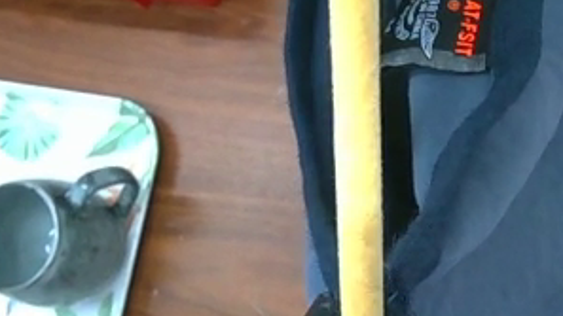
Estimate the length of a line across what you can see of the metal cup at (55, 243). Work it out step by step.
Physical span ≈ 9.2 cm
Edges: (46, 180), (65, 304)
Apparent span = √((65 − 46)² + (304 − 180)²) = 125 px
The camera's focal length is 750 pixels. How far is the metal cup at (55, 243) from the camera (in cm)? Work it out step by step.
Distance from the camera = focal length × physical span ÷ apparent span = 750 × 9.2 ÷ 125 = 55.2 cm
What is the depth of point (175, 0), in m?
0.618
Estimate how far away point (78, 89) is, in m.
0.634
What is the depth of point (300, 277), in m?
0.557
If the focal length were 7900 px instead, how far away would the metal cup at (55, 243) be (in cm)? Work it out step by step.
Distance from the camera = focal length × physical span ÷ apparent span = 7900 × 9.2 ÷ 125 = 581.4 cm
